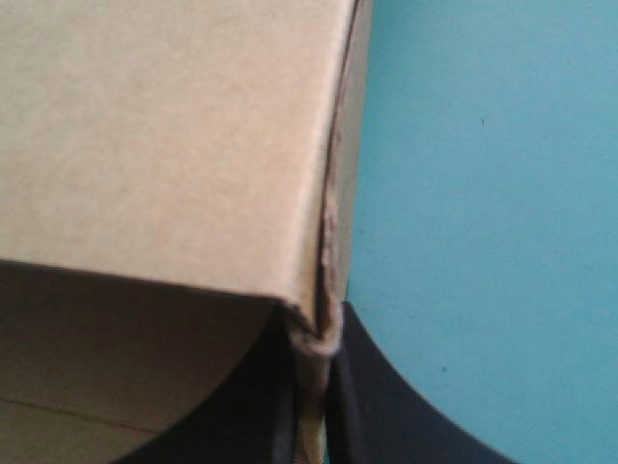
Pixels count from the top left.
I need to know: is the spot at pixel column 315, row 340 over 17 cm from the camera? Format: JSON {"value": false}
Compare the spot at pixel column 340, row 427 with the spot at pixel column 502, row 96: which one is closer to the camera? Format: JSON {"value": "spot at pixel column 340, row 427"}
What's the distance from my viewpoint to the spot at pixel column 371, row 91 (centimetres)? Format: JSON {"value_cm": 34.1}
